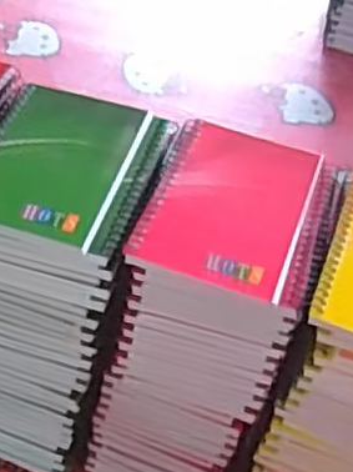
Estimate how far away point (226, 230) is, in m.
0.47
